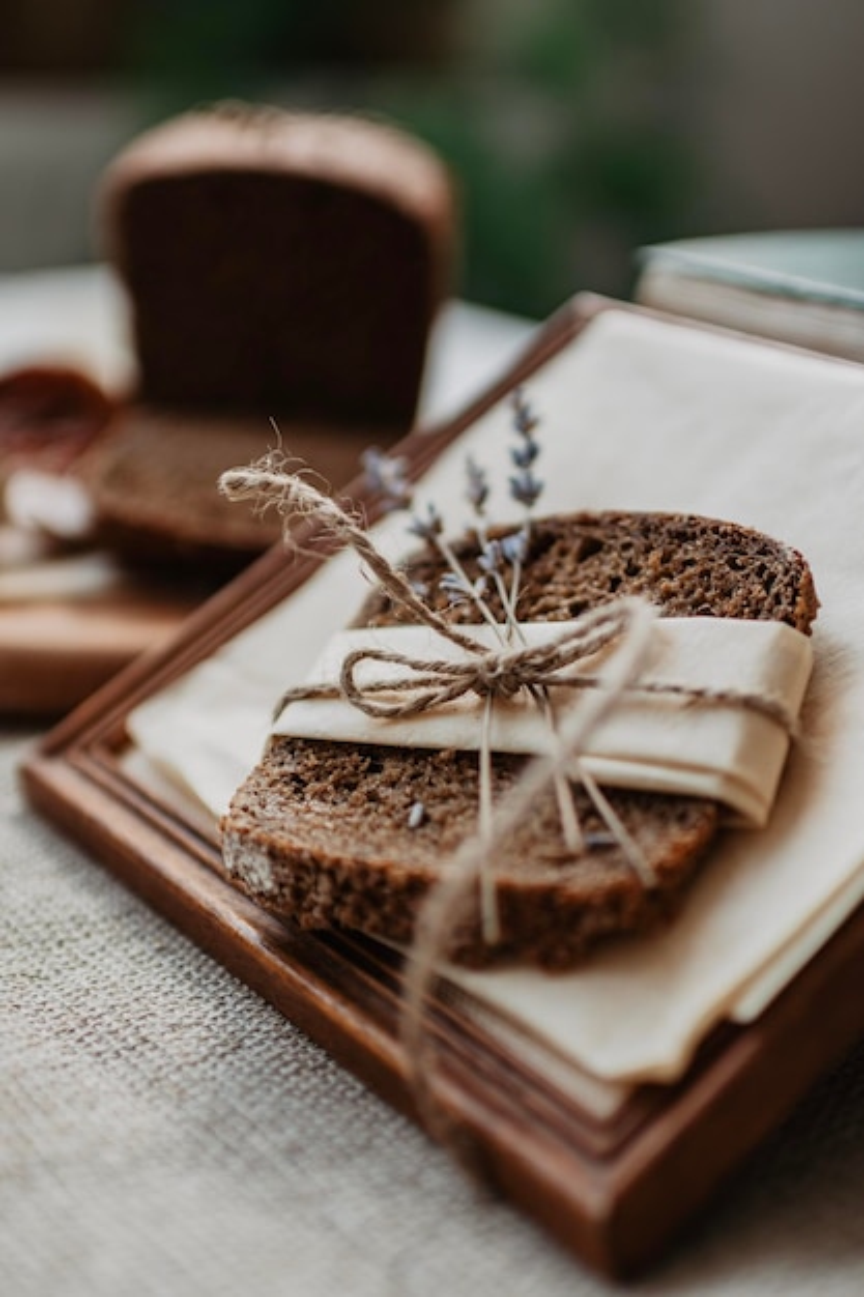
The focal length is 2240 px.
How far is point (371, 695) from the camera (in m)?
0.426
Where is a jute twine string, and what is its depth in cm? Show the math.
Location: (487, 684)
Endpoints: (270, 454), (463, 1157)
Span in pixels = √((463 − 270)² + (1157 − 454)²) = 729 px
Physical span ≈ 12.9 cm
Depth = focal length × physical span / span in pixels = 2240 × 12.9 / 729 = 39.6 cm
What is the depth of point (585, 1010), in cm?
36.9
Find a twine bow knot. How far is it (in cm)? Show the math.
Location: (465, 672)
Endpoints: (278, 705), (622, 630)
Span in pixels = √((622 − 278)² + (705 − 630)²) = 352 px
Physical span ≈ 6.4 cm
Depth = focal length × physical span / span in pixels = 2240 × 6.4 / 352 = 40.7 cm
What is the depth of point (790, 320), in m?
0.508
